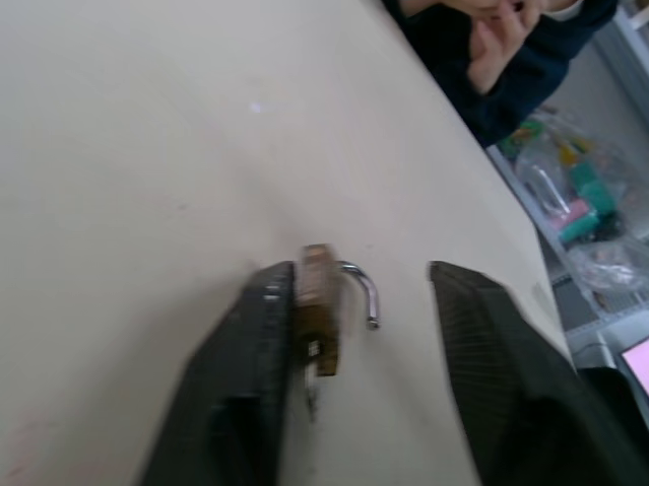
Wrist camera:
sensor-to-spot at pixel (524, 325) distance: 3 in
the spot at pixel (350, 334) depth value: 4 in
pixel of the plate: Not in this picture
